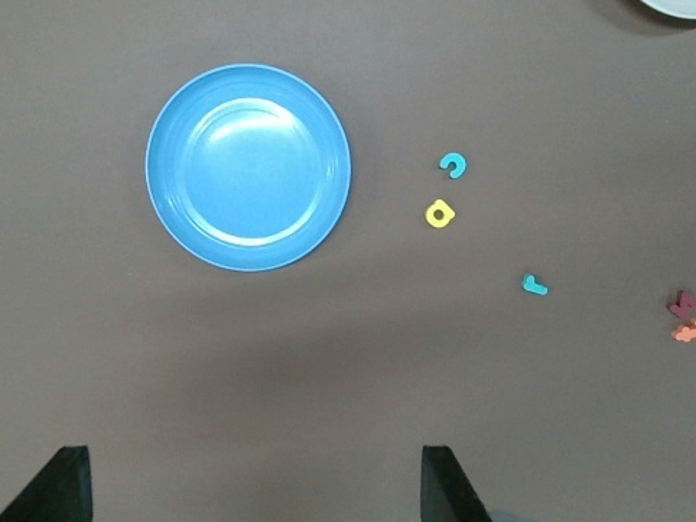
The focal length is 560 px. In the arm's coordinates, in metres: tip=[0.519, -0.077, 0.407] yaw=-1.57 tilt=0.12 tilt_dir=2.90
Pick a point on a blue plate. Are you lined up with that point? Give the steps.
Blue plate: pixel (249, 149)
Where the gripper would land: (294, 224)
Gap right in the picture: about -0.044 m
Gap up in the picture: about 0.075 m
Picture right, in the arm's axes = (cos(yaw), sin(yaw)) = (cos(-1.57), sin(-1.57)) = (0.001, -1.000)
Picture up, in the arm's axes = (-sin(yaw), cos(yaw)) = (1.000, 0.001)
Move = gap right * picture right + gap up * picture up = -0.044 * (0.001, -1.000) + 0.075 * (1.000, 0.001) = (0.075, 0.044) m
New position = tip + move = (0.519, -0.077) + (0.075, 0.044) = (0.594, -0.033) m
Length of the move = sqrt(0.075^2 + 0.044^2) = 0.087 m
Lined up (within 0.02 m)? 0.087 >= 0.02, so no
